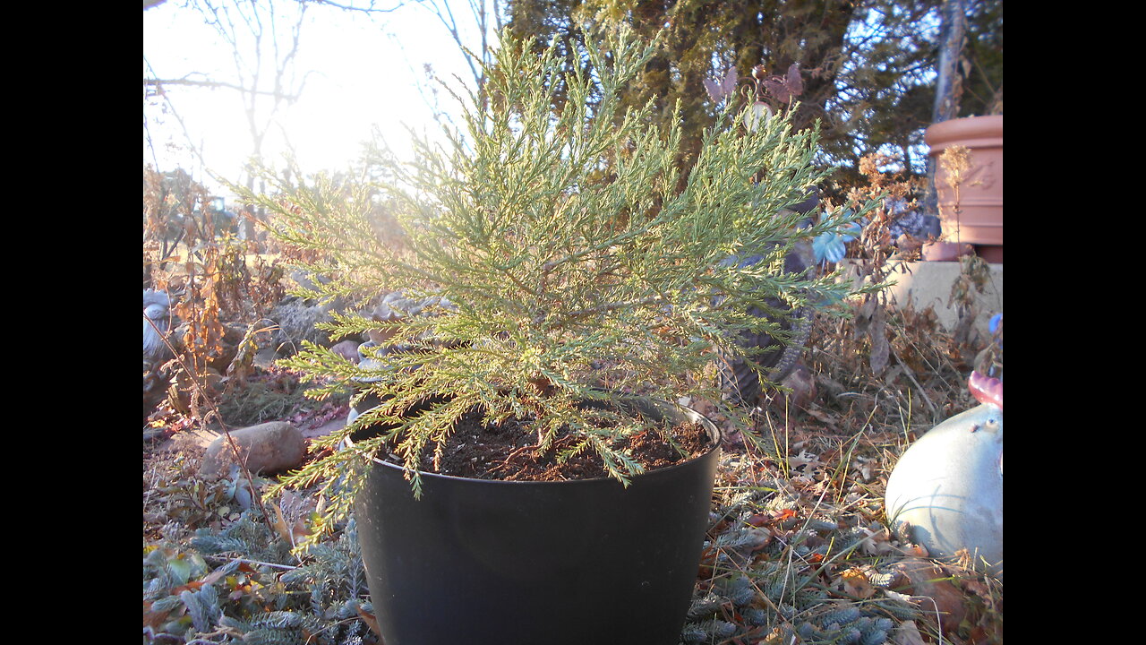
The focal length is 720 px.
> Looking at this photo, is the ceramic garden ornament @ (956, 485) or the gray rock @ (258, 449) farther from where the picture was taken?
The gray rock is more distant.
